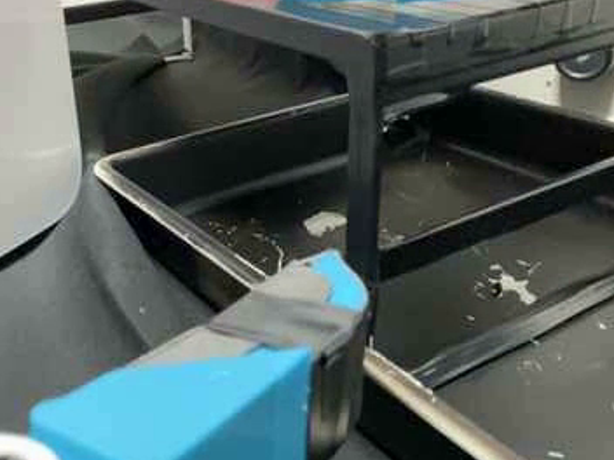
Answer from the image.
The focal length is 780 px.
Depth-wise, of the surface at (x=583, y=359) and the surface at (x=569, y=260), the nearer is the surface at (x=583, y=359).
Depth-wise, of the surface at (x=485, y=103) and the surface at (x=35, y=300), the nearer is the surface at (x=35, y=300).
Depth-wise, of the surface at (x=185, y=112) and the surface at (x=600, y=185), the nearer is the surface at (x=600, y=185).
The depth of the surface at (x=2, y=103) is 15.5 in.
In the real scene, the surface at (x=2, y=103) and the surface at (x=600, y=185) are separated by 11.7 in, point to point.
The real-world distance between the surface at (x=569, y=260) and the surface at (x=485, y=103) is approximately 6.4 in.
